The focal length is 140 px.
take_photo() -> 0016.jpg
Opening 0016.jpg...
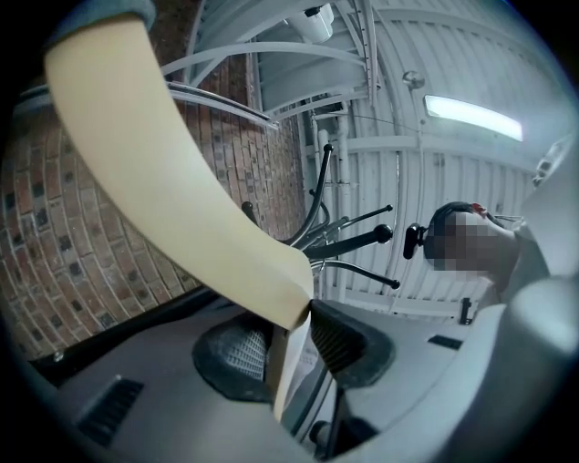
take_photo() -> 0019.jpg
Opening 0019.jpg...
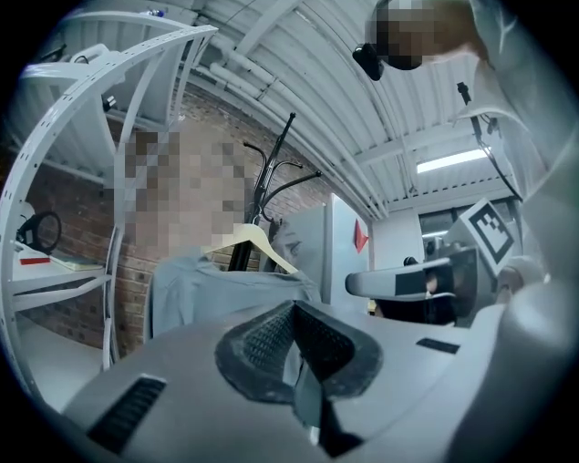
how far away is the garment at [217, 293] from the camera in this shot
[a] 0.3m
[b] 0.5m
a

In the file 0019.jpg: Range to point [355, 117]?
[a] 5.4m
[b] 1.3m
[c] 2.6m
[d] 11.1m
b

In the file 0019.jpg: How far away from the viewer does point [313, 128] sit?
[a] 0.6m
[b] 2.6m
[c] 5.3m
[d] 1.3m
d

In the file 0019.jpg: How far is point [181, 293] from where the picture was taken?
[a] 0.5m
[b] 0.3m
b

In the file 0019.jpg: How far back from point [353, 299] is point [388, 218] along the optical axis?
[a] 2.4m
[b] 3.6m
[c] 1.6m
a

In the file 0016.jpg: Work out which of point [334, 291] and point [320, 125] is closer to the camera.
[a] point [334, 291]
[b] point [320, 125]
b

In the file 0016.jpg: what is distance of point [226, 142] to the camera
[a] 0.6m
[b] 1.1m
a

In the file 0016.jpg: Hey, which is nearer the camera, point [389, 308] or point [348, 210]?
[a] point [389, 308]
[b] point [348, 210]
b

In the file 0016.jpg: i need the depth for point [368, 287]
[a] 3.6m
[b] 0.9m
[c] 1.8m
c

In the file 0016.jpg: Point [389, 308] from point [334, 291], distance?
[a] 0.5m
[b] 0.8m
b

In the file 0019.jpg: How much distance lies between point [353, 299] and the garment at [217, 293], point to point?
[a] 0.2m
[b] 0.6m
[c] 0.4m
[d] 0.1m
b

